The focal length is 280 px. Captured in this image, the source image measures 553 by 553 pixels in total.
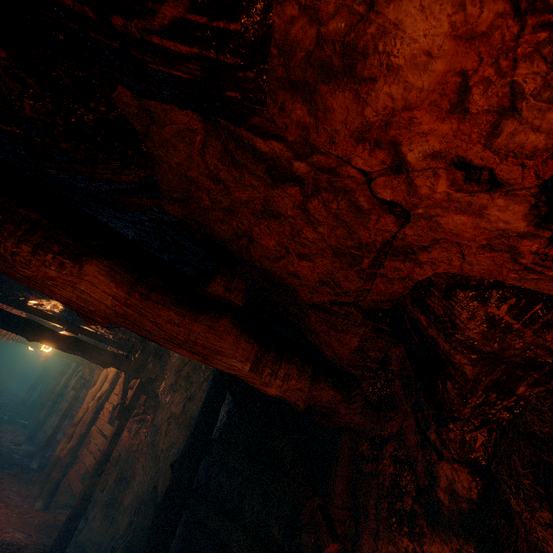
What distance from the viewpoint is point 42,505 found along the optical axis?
7.34 m

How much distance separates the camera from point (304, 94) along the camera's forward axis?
111 cm

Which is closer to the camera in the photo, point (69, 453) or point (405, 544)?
point (405, 544)

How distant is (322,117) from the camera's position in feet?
3.86

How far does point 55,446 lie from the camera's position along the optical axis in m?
9.84

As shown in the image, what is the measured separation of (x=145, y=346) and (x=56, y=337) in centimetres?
199

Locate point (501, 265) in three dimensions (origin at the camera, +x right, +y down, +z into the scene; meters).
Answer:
(1.25, -0.06, 1.53)

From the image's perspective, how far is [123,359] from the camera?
22.1 ft

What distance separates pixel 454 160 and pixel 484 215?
1.11 feet

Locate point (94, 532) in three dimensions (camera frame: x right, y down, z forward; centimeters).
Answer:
(-438, 617, 666)

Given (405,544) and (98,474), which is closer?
(405,544)

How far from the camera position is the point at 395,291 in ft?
6.63

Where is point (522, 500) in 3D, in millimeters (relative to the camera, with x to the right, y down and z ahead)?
(1588, 1448, 1786)

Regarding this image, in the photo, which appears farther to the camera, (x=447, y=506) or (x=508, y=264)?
(x=447, y=506)

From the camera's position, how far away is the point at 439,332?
1.97 metres

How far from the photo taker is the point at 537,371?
1.89m

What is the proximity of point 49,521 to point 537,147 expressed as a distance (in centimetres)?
1107

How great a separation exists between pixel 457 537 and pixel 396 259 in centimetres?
223

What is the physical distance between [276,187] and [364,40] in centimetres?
73

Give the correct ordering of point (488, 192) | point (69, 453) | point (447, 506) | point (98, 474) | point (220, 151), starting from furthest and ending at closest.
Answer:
point (69, 453) → point (98, 474) → point (447, 506) → point (220, 151) → point (488, 192)

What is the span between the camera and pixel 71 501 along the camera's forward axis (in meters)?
7.91

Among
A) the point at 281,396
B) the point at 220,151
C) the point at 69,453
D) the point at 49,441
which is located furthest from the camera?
the point at 49,441

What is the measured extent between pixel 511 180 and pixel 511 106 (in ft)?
1.01
